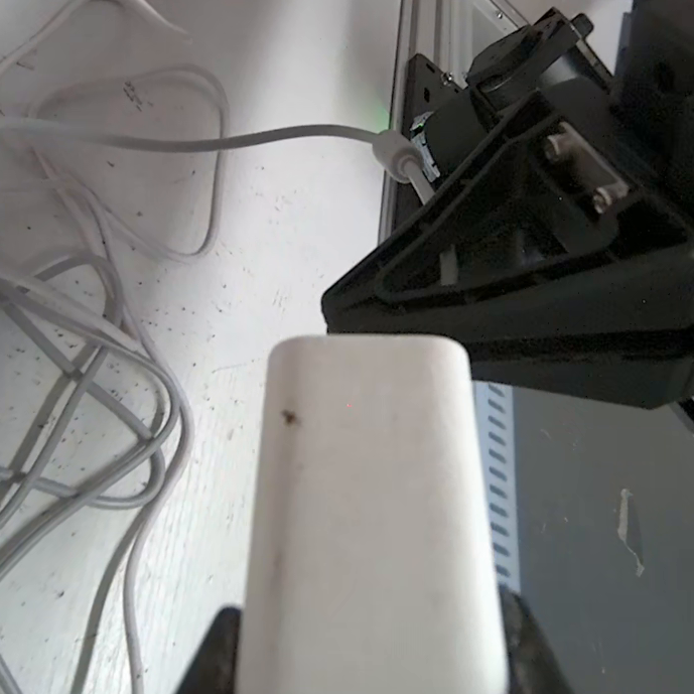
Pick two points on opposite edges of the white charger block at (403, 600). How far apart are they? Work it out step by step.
Physical size ≈ 2.9 cm
Edge pixels: (245, 600), (497, 600)
Size in the image = 497 − 245 = 252 px
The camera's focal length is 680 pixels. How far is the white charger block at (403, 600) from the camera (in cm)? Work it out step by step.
Distance = focal length × physical size / size in the image = 680 × 2.9 / 252 = 7.8 cm
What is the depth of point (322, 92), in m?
0.481
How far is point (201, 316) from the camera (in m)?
0.340
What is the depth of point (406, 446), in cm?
9.0
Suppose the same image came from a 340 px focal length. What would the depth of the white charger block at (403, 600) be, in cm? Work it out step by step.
Distance = focal length × physical size / size in the image = 340 × 2.9 / 252 = 3.9 cm
